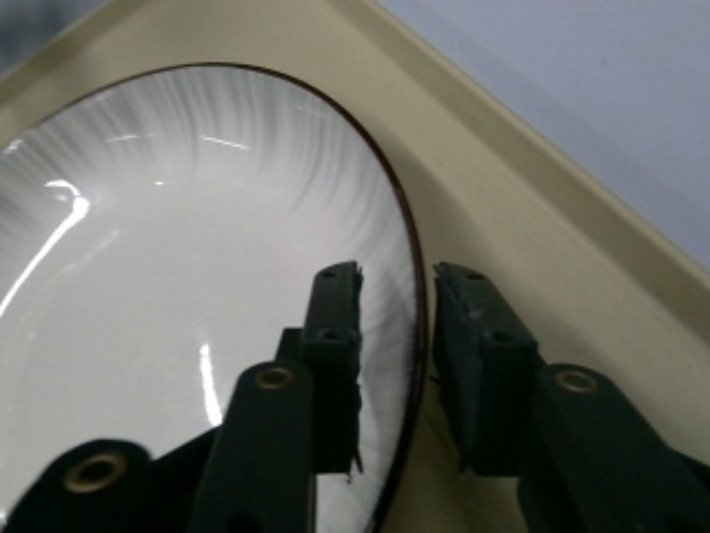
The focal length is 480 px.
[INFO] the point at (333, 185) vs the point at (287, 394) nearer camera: the point at (287, 394)
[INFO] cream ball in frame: nope
